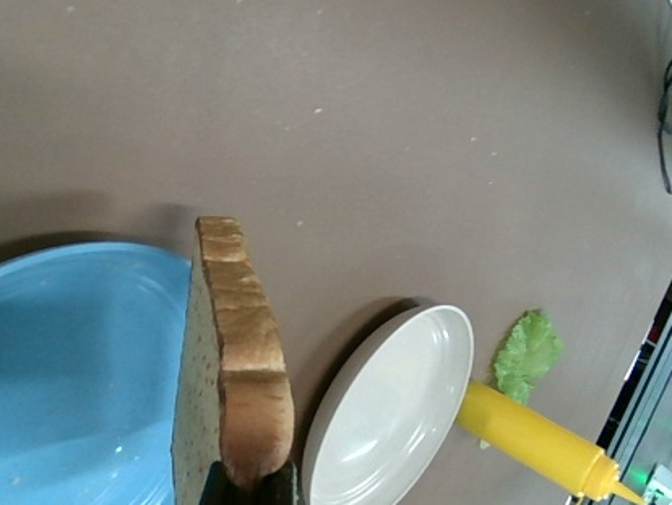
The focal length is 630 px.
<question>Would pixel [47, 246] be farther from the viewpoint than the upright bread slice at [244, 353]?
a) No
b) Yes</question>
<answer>b)</answer>
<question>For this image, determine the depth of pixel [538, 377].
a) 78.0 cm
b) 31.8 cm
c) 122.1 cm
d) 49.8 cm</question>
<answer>a)</answer>
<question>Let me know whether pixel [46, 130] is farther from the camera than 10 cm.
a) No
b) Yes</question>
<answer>b)</answer>
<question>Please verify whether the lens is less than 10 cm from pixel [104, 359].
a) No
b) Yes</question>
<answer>a)</answer>
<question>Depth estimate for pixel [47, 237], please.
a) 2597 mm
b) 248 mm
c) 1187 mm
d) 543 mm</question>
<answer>b)</answer>
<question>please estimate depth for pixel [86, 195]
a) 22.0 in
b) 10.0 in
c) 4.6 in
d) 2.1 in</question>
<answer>b)</answer>
